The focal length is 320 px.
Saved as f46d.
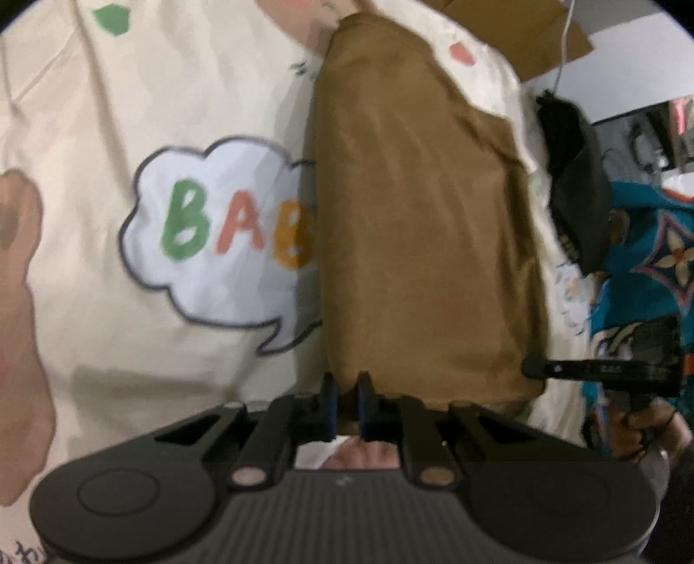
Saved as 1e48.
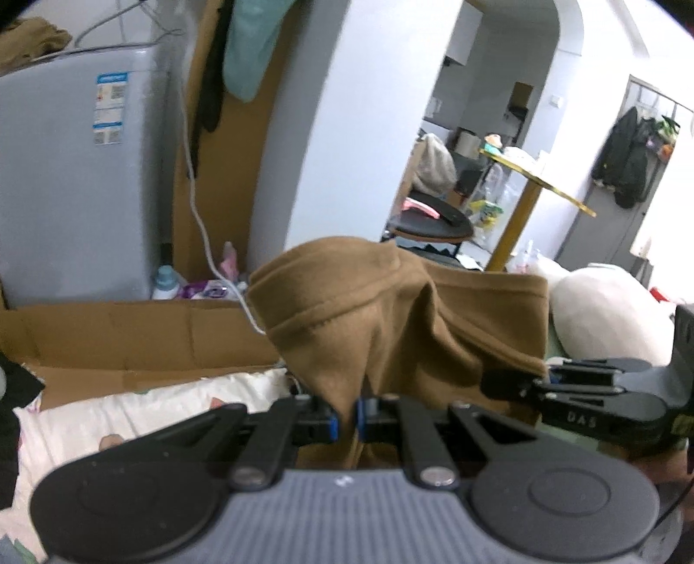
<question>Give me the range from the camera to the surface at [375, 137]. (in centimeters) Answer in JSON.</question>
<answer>{"answer_cm": 57.4}</answer>
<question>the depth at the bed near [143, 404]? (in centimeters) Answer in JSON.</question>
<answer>{"answer_cm": 63.6}</answer>
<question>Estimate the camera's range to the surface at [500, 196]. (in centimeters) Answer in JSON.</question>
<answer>{"answer_cm": 187.1}</answer>
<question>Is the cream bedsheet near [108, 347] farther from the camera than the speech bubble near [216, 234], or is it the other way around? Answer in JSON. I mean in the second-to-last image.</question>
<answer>{"answer": "speech bubble"}</answer>
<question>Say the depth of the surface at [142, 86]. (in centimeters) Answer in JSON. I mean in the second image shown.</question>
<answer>{"answer_cm": 40.6}</answer>
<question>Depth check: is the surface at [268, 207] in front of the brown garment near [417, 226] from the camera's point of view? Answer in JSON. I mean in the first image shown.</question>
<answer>{"answer": true}</answer>
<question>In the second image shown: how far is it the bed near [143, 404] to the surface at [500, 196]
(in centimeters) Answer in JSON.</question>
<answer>{"answer_cm": 219.1}</answer>
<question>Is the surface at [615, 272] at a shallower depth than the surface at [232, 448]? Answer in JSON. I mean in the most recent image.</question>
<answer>{"answer": false}</answer>
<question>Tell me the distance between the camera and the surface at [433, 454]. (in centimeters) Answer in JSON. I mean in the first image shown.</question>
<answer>{"answer_cm": 6.9}</answer>
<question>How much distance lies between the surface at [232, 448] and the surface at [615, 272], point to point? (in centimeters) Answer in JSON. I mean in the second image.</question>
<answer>{"answer_cm": 63.8}</answer>
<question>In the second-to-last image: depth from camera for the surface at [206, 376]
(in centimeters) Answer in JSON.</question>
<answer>{"answer_cm": 16.1}</answer>
